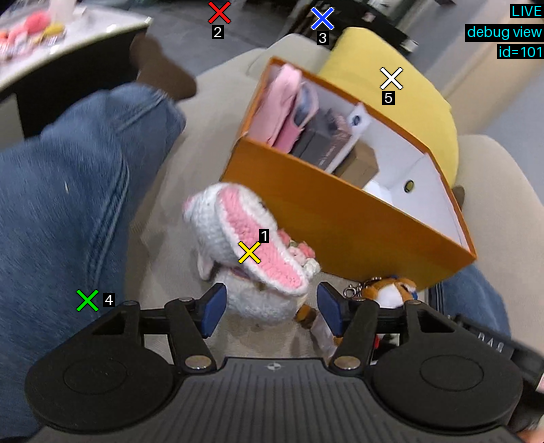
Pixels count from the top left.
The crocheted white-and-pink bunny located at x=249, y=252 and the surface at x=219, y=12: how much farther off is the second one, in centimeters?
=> 194.5
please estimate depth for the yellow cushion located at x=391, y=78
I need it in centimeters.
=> 45.6
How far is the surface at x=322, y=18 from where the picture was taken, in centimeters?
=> 206.0
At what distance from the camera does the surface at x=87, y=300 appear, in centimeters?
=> 11.9
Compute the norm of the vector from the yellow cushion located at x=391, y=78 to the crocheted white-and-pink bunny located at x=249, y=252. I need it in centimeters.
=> 54.8
